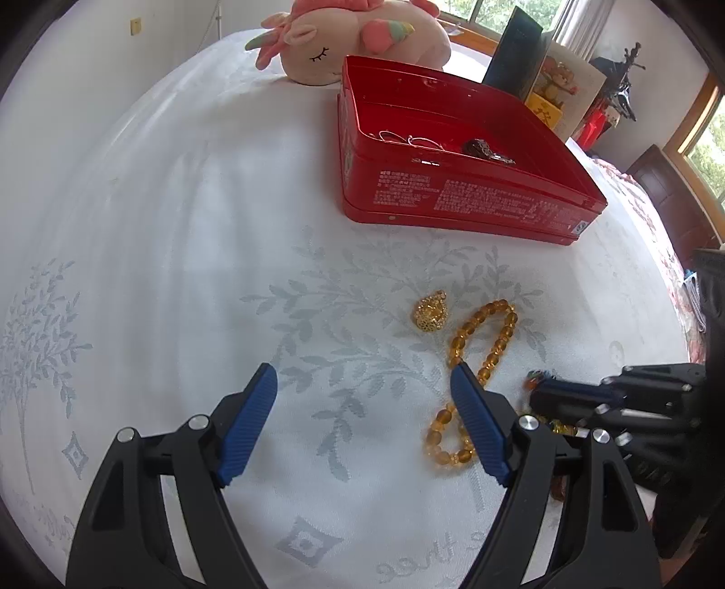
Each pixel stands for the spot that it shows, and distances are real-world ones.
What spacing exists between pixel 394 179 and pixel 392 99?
23.1 centimetres

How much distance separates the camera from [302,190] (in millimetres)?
201

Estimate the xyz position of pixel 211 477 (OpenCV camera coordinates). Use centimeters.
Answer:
(-3.8, 4.5, 5.1)

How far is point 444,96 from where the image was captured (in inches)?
11.46

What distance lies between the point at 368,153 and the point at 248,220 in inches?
3.78

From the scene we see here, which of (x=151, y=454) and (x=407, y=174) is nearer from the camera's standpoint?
(x=151, y=454)

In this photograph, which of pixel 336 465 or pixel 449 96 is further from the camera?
pixel 449 96

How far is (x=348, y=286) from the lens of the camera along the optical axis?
16.9 cm

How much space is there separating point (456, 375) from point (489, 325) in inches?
3.12

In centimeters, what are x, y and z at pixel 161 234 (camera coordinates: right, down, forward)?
(-15.2, -4.8, 16.5)

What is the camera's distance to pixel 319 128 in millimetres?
249

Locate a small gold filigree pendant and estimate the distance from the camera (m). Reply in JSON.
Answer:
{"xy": [429, 312], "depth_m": 0.166}

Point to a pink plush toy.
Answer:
(344, 41)

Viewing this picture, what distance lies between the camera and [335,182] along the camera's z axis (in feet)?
0.690

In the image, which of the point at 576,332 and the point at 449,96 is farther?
the point at 449,96

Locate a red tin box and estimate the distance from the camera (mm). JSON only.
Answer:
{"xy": [453, 199], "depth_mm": 178}

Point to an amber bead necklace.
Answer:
(487,335)

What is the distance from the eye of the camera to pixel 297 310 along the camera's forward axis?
0.156m

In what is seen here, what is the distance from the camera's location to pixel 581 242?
0.803 ft

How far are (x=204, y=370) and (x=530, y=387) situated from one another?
0.654ft

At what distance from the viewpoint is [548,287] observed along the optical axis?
0.199 metres
